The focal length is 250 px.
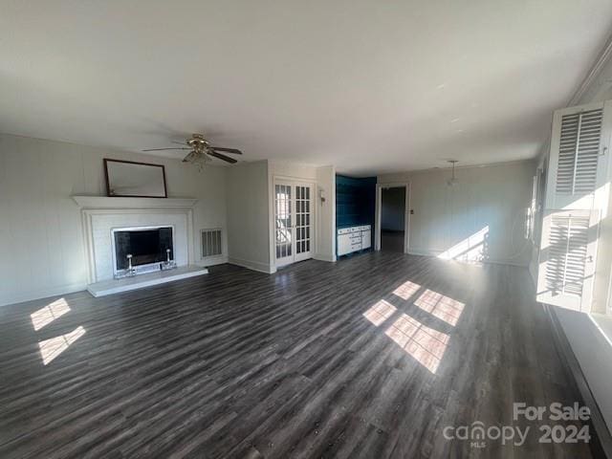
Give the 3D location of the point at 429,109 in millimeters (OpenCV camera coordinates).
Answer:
(1307, -1266, 2674)

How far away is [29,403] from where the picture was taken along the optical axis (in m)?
1.90

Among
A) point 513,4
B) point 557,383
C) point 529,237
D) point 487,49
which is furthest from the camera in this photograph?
point 529,237

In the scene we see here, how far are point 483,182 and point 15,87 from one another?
8.01 metres

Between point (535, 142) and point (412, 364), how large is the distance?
13.7 feet

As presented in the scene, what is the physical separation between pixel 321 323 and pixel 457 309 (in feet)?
6.40

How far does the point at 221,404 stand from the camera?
1876 millimetres

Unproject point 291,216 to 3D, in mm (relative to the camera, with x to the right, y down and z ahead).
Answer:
(-358, -312, 6129)

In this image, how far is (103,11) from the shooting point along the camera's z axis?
134 cm

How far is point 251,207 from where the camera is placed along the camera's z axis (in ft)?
19.0

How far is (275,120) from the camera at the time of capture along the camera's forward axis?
2.96m

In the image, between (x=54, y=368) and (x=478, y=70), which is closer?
(x=478, y=70)

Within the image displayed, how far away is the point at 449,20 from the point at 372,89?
84 centimetres

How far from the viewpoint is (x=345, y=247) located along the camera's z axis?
700cm

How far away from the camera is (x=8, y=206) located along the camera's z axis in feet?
12.2

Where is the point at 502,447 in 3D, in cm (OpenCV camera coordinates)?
(120, 132, 154)

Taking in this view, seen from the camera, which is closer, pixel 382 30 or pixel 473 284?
pixel 382 30

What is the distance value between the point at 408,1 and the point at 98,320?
4392 mm

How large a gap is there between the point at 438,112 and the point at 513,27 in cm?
130

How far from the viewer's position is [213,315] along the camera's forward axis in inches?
134

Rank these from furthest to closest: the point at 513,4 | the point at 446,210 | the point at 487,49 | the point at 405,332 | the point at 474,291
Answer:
1. the point at 446,210
2. the point at 474,291
3. the point at 405,332
4. the point at 487,49
5. the point at 513,4

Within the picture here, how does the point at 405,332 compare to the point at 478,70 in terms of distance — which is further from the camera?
the point at 405,332

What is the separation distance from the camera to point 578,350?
2.21m
